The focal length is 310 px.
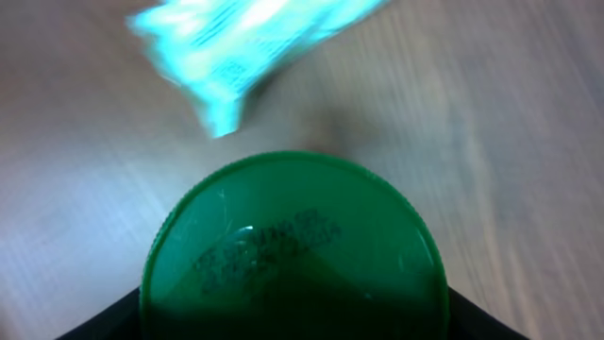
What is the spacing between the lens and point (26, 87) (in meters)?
0.200

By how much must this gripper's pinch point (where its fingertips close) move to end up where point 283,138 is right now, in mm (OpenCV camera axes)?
(-9, -54, 95)

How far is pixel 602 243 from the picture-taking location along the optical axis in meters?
0.182

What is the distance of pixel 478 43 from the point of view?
174 millimetres

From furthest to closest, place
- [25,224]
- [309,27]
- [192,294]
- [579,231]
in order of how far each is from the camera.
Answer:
[25,224], [579,231], [309,27], [192,294]

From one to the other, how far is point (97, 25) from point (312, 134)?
152 mm

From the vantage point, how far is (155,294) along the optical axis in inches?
2.50

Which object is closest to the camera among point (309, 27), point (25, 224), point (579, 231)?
point (309, 27)

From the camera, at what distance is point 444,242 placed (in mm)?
190

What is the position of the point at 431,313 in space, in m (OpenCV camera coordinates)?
(0.027, 0.029, 0.061)

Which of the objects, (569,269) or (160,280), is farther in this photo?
(569,269)

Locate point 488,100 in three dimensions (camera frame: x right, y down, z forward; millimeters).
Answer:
(111, -40, 178)

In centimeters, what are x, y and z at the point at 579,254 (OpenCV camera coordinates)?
(17.0, 5.2, 18.4)

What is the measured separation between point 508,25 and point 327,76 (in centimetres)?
10.5

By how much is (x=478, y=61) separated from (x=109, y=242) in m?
0.261

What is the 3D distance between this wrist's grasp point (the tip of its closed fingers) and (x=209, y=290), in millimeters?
38

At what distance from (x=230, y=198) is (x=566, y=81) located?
20.7 cm

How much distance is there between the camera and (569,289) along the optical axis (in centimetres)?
18.7

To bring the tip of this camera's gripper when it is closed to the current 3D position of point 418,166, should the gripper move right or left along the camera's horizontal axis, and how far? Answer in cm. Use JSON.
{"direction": "right", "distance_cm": 7.3}

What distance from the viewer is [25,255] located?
0.703 feet

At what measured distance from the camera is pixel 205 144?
194 mm

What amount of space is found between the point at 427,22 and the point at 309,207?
16.2 centimetres

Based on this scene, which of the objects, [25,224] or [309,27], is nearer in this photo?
[309,27]

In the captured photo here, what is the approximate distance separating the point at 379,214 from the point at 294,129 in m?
0.132

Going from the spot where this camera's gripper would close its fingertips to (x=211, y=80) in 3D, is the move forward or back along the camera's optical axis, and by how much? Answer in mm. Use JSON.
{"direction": "forward", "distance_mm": 65}

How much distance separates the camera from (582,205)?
180 mm

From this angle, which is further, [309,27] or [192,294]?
[309,27]
